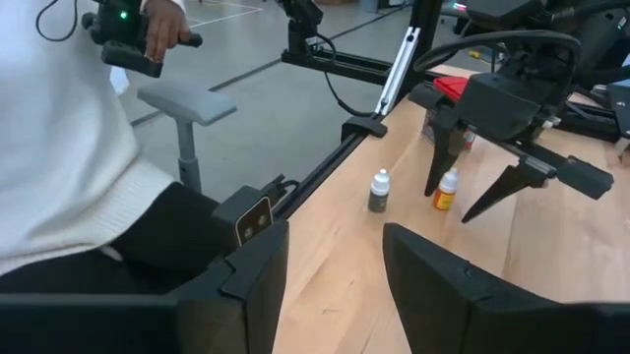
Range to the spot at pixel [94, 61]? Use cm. Looks like 49.0 centimeters.
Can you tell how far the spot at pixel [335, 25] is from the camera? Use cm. It's 382.0 centimeters away.
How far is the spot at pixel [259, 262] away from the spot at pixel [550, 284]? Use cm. Best guess: 29.8 centimeters.
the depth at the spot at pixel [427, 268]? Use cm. 7.3 centimeters or so.
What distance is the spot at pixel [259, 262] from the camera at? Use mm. Around 74 millimeters.
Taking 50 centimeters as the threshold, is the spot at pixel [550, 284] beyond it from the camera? no
